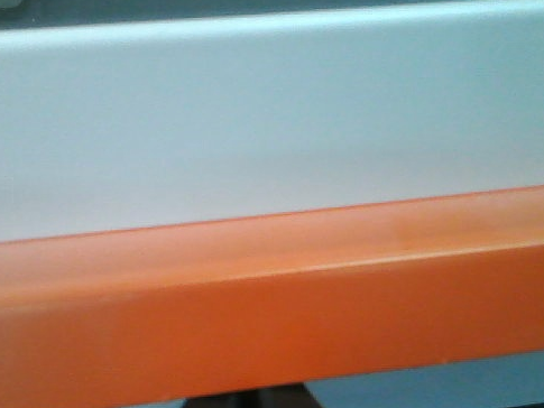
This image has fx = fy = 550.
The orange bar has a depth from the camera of 8.6 cm.
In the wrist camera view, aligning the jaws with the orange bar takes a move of 0.1 cm right and 2.7 cm up.
